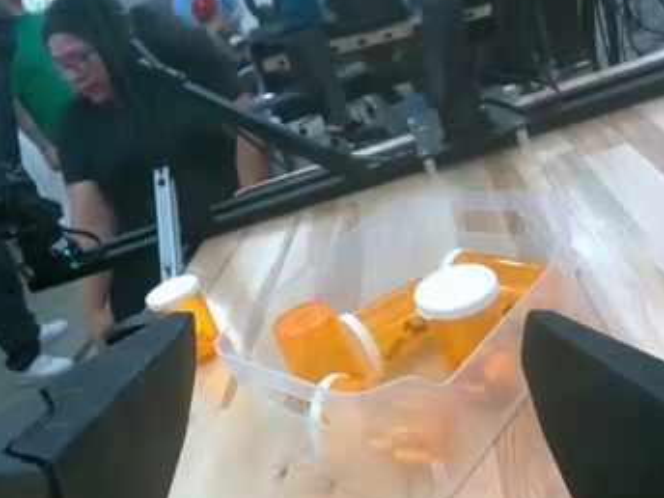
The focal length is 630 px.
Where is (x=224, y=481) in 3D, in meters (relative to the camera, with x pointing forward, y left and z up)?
(0.379, 0.065, -0.140)

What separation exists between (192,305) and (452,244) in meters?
0.229

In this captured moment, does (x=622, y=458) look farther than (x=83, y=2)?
No

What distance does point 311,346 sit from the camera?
36.1 cm

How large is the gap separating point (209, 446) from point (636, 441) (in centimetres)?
37.4

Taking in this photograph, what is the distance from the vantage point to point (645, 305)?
38.8 cm

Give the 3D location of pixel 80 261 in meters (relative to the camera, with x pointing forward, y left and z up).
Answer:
(0.876, 0.358, -0.018)

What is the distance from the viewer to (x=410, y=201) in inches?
26.65

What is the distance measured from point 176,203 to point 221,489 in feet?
1.516

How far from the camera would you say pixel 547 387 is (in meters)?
0.100

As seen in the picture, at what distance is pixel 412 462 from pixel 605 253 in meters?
0.239

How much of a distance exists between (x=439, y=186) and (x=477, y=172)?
0.141ft

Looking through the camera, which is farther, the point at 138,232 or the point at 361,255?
the point at 138,232

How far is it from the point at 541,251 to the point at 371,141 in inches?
14.96

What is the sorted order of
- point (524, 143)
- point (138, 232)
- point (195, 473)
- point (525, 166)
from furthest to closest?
point (138, 232), point (524, 143), point (525, 166), point (195, 473)

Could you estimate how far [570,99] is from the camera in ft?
2.370

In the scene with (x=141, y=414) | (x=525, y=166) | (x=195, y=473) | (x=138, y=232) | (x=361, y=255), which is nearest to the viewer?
(x=141, y=414)

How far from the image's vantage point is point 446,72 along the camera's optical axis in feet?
1.380

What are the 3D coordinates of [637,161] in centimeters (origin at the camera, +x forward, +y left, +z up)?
(56.9, -27.2, 7.9)

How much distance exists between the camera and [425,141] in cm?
75.4

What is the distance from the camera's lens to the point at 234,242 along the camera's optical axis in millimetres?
765

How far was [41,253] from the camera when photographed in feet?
2.818

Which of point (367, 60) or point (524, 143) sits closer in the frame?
point (367, 60)
